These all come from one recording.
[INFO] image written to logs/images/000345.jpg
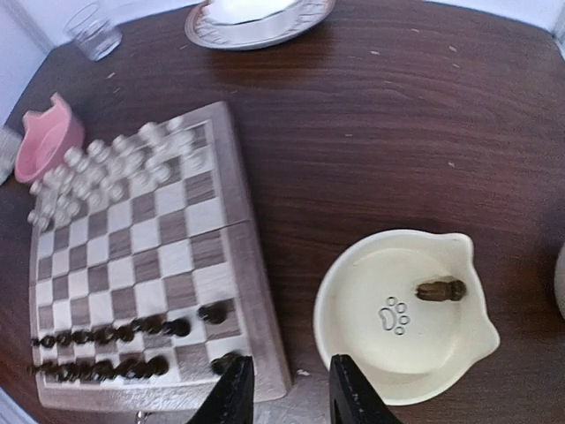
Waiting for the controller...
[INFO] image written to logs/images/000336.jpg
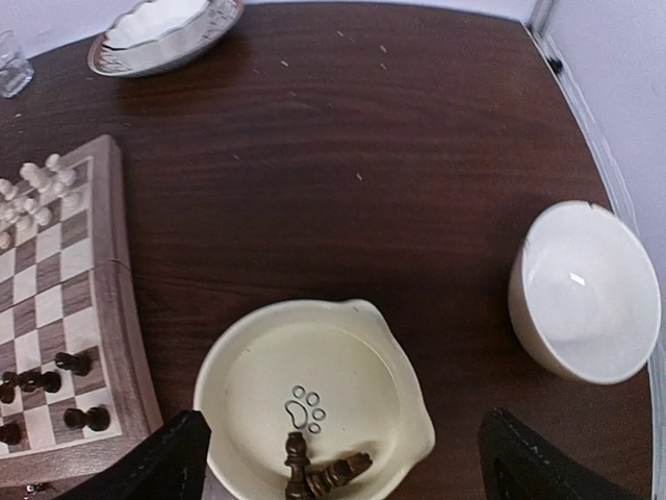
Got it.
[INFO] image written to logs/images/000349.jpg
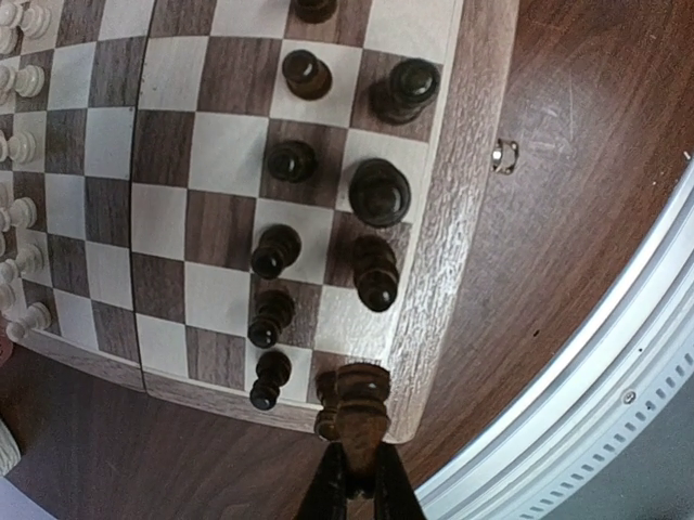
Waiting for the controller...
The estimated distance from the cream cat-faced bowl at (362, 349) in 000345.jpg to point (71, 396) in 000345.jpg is 286 millimeters.
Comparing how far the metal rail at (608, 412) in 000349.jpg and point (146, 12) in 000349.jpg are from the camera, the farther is the metal rail at (608, 412) in 000349.jpg.
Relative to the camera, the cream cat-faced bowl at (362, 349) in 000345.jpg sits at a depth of 206 millimeters.
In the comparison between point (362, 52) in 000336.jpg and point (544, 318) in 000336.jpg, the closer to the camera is point (544, 318) in 000336.jpg.
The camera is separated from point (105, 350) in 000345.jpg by 220 millimeters.
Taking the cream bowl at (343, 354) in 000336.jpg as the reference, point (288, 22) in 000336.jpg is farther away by 176 millimeters.
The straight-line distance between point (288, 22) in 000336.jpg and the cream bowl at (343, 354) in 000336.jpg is 401 millimeters.
